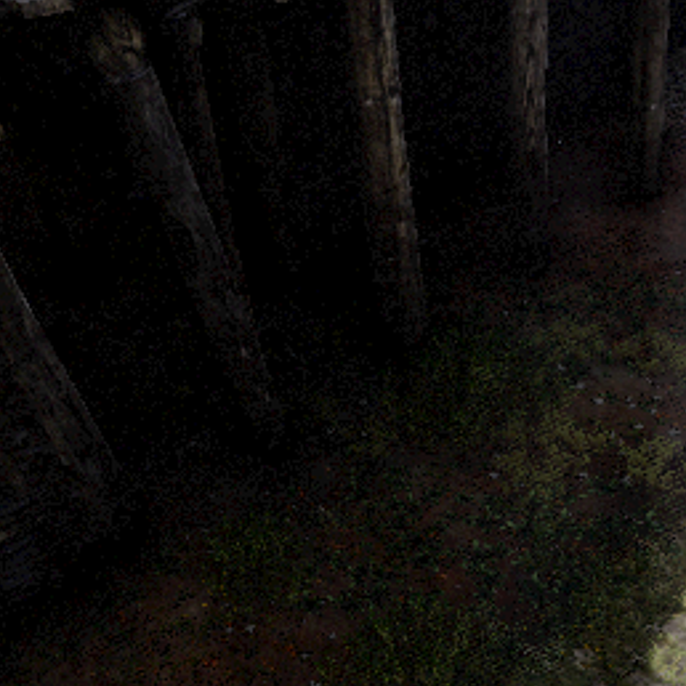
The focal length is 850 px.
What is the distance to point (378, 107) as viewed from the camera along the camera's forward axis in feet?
31.3

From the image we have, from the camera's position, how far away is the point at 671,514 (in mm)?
8929

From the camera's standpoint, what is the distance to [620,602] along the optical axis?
7987mm

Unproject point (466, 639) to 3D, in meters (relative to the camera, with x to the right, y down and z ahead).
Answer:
(1.01, 2.59, 7.49)

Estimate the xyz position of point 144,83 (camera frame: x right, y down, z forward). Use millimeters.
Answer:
(-1731, -2179, 7247)

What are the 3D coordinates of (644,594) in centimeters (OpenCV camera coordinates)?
(261, 230, 810)

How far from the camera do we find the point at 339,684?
24.6 feet

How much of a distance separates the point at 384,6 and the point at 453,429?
442 cm

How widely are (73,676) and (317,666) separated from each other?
7.75 ft

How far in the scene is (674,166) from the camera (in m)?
14.5

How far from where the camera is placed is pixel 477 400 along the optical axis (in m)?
10.2

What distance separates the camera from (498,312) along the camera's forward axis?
12.0 m

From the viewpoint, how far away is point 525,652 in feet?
25.2

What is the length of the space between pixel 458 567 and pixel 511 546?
1.92ft

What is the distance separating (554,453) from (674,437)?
4.02 feet

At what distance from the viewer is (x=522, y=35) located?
10794 mm
